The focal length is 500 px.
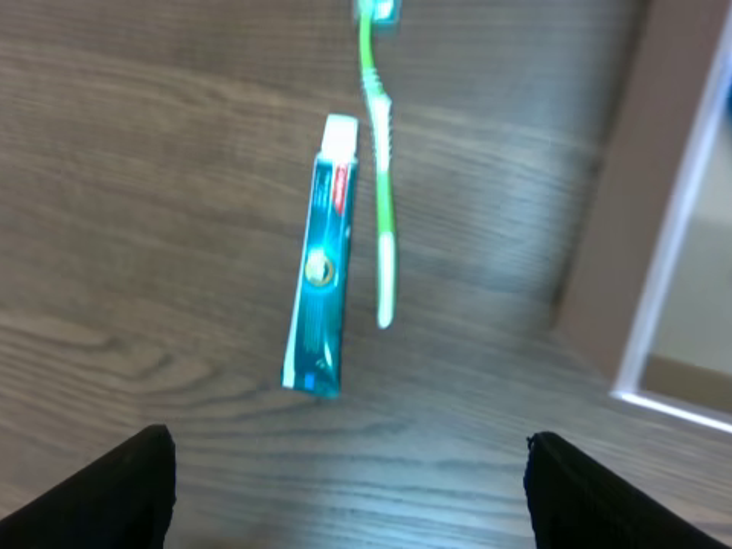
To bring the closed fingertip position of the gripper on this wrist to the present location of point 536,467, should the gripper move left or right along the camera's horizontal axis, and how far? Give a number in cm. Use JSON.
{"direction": "right", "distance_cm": 3.5}

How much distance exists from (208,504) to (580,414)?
21.6 centimetres

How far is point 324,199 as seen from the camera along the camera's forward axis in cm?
24.3

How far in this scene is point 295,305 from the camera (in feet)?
0.861

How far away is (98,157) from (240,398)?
16.4 centimetres

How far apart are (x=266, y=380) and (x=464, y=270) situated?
0.412ft

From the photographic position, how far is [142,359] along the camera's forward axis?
0.956 feet

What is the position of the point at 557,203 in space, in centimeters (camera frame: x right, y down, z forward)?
(9.4, -3.5, 24.5)

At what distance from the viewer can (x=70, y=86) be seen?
0.938ft

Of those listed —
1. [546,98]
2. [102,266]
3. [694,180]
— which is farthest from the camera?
[102,266]

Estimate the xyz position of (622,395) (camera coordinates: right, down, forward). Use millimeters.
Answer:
(77, 37, 150)

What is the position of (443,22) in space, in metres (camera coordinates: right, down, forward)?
(0.038, -0.126, 0.247)

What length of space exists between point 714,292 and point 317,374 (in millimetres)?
198

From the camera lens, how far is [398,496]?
270 mm

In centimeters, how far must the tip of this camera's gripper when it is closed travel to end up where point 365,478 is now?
19.4

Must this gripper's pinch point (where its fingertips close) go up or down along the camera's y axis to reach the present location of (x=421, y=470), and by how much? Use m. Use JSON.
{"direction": "down", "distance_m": 0.072}

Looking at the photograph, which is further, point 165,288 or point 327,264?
point 165,288

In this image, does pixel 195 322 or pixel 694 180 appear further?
pixel 195 322

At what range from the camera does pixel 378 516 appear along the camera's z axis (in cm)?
27.3

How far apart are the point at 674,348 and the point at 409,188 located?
0.150 metres

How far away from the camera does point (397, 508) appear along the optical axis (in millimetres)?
271

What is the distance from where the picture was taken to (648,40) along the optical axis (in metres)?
0.223

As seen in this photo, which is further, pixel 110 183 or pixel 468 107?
pixel 110 183

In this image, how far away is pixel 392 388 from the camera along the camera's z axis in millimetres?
266

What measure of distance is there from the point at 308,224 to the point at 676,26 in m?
0.172

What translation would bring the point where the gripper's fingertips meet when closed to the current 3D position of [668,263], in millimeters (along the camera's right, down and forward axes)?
(91, -37, 51)

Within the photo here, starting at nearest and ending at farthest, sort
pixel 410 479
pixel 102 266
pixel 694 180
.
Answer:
pixel 694 180, pixel 410 479, pixel 102 266
